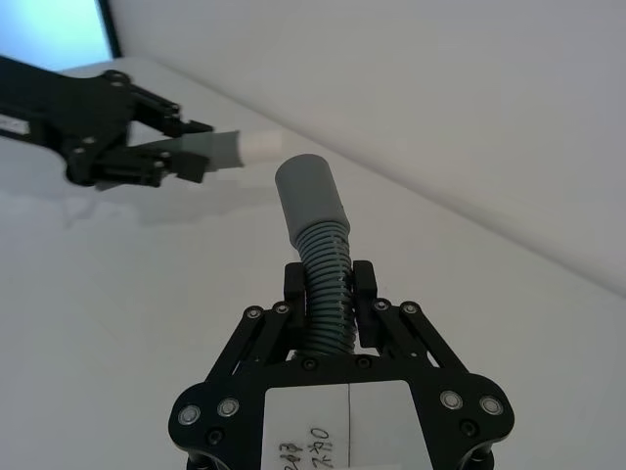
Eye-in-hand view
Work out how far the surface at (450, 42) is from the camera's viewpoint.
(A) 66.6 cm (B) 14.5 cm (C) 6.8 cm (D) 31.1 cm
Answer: D
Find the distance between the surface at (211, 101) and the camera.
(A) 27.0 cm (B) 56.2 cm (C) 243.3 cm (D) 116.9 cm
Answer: B
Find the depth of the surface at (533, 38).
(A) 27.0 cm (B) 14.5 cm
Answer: A
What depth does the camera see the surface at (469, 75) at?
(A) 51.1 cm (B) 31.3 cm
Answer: B
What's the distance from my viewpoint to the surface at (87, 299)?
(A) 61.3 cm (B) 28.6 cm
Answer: B
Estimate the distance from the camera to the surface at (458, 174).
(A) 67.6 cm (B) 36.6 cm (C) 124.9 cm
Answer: B
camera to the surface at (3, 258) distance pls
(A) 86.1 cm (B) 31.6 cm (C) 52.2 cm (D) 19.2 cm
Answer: B
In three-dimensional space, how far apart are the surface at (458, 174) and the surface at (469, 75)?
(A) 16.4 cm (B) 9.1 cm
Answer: B
